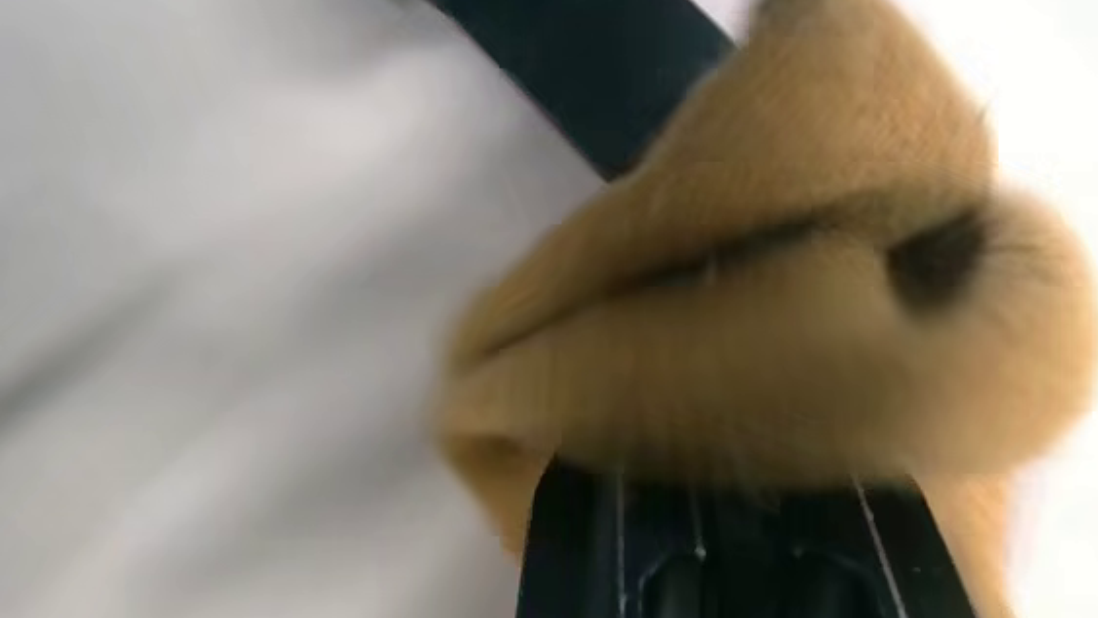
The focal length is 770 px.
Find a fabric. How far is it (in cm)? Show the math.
Location: (812, 299)
Edges: (571, 218), (1092, 390)
Apparent size = √((1092 - 571)² + (390 - 218)²) = 549 px
True size ≈ 4.6 cm
Depth = focal length × true size / apparent size = 770 × 4.6 / 549 = 6.5 cm
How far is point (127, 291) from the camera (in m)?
0.134
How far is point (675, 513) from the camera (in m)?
0.061
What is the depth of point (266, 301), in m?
0.137
